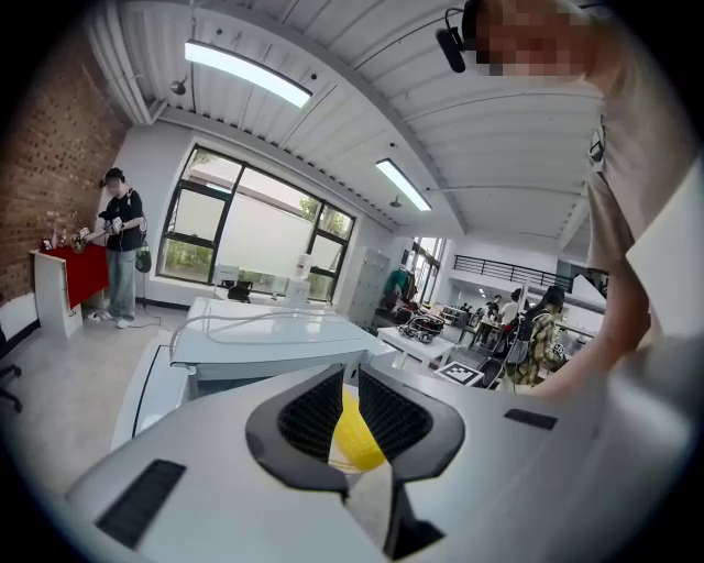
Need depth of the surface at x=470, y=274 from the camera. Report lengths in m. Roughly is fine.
6.1 m

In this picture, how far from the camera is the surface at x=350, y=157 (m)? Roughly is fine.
2.2 m

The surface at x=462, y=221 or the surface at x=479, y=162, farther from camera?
the surface at x=462, y=221

